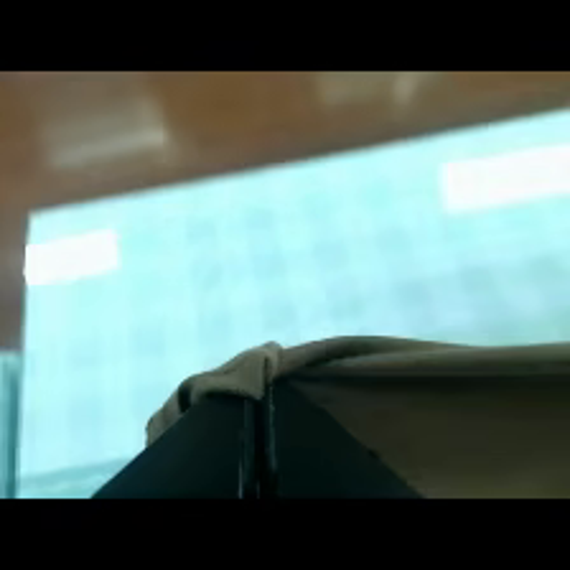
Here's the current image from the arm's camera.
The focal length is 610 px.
Estimate depth: the surface at x=230, y=263. Report lengths in centimetres. Round it. Reply in plain English. Answer: 70 centimeters, roughly.
Measured from the camera, is the surface at x=103, y=454 farther than the surface at x=258, y=90? Return a boolean. Answer: False
How far does the surface at x=258, y=90 sit from the surface at x=39, y=349? Report lengths in centimetres. Round it. Reply in plain English. Answer: Around 41 centimeters.
Under 100 centimeters from the camera, the surface at x=19, y=372? Return a boolean. Answer: True
